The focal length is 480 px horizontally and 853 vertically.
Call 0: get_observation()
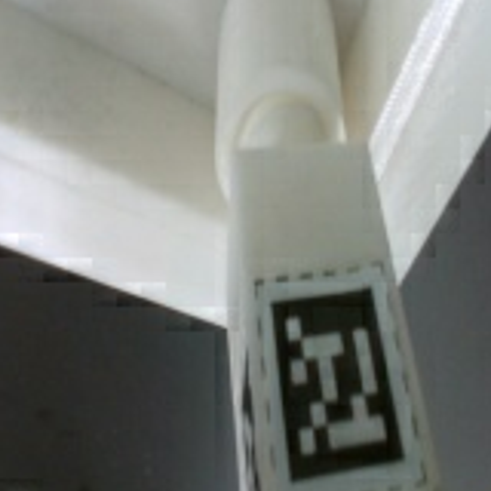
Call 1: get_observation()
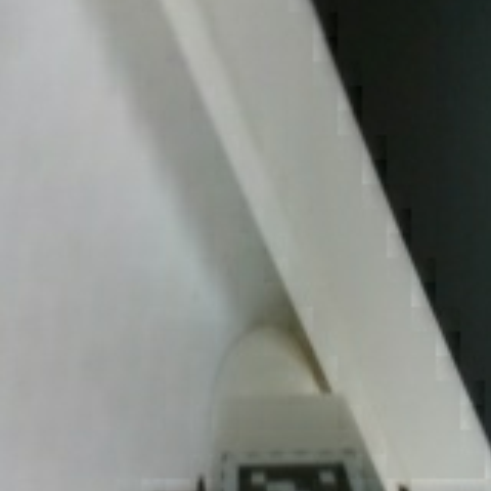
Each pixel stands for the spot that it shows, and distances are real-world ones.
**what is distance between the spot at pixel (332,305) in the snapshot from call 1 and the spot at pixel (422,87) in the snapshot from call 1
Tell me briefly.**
Somewhere around 0.053 meters.

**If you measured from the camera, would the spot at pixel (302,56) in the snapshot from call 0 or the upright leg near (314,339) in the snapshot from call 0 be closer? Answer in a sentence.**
Pretty sure it's the upright leg near (314,339) in the snapshot from call 0.

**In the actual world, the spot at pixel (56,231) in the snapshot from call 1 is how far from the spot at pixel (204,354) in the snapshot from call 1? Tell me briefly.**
Estimated: 0.046 meters.

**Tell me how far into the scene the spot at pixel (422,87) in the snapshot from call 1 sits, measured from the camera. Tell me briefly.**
Somewhere near 0.148 meters.

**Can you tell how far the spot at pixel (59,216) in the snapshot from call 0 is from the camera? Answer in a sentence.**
I'd say 0.134 meters.

